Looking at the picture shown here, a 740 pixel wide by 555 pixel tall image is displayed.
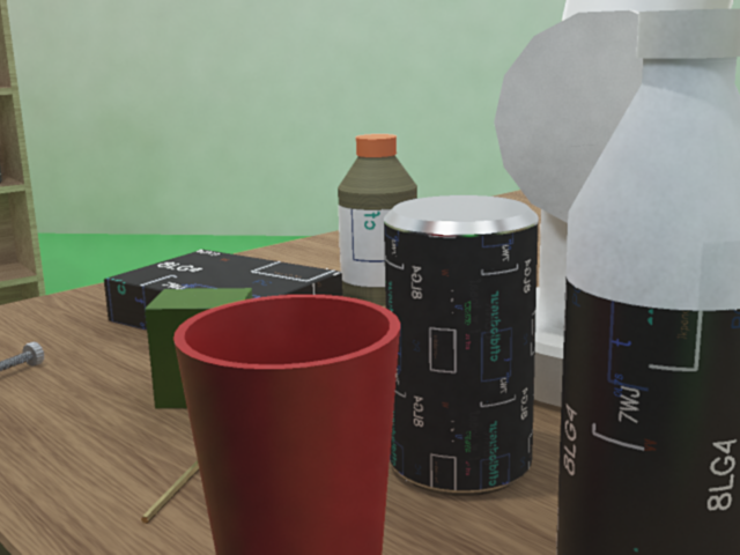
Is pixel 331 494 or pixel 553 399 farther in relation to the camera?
pixel 553 399

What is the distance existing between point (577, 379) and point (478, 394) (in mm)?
95

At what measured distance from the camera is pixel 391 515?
1.212 ft

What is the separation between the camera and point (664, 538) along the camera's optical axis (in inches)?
10.41

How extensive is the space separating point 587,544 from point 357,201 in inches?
15.14

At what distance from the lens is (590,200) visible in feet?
0.860

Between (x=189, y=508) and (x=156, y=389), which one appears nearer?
(x=189, y=508)

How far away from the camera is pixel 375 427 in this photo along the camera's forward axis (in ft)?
0.836

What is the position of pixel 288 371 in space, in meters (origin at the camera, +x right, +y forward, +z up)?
(-0.022, 0.234, -0.025)

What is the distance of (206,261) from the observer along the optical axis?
25.92 inches

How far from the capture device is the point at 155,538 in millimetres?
357

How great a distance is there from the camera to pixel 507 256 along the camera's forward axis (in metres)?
0.353

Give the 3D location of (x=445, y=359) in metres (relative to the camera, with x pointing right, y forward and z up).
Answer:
(0.031, 0.362, -0.034)

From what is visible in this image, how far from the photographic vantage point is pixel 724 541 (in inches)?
10.43

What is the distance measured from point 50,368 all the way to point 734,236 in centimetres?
43.2

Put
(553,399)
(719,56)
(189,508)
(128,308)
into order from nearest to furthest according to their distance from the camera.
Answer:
(719,56) < (189,508) < (553,399) < (128,308)

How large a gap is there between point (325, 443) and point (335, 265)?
0.523 metres
